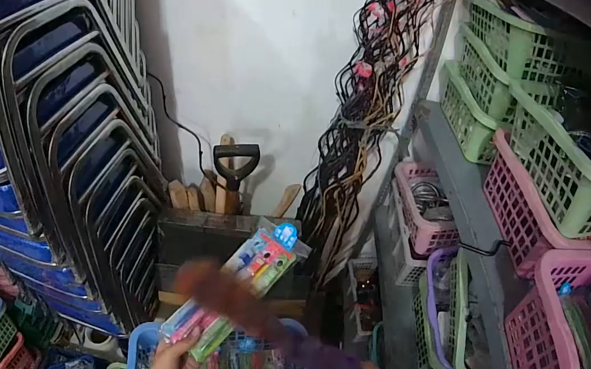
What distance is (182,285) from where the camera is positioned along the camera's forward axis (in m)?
0.439

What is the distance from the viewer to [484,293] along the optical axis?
52.1 centimetres

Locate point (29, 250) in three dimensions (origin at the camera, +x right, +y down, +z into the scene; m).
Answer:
(-0.598, 0.162, 0.612)

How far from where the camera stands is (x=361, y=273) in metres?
1.488

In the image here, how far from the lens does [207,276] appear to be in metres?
0.439

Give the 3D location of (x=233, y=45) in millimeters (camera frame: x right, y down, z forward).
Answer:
(-166, -384, 893)

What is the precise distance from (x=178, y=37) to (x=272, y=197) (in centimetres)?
64.6

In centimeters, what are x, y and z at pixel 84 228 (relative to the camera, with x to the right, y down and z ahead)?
(-43.0, 9.7, 61.4)

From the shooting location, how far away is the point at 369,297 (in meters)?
1.325

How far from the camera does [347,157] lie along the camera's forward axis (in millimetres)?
1031

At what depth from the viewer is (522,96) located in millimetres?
495

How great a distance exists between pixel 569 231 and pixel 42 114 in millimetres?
846

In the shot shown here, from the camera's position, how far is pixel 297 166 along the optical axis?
46.20 inches

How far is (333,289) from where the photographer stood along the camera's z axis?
65.14 inches
